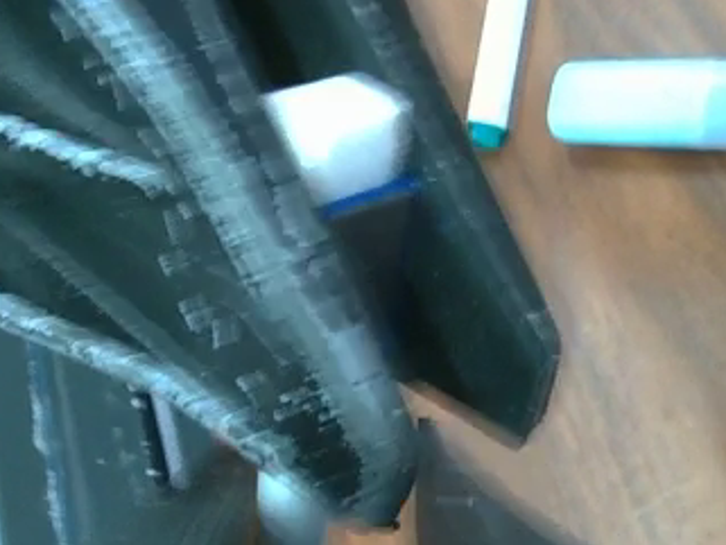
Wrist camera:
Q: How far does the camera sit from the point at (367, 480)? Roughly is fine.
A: 8 centimetres
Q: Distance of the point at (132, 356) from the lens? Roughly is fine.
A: 9 centimetres
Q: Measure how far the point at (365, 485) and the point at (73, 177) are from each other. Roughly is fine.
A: 4 centimetres
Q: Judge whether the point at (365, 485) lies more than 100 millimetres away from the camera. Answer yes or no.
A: no
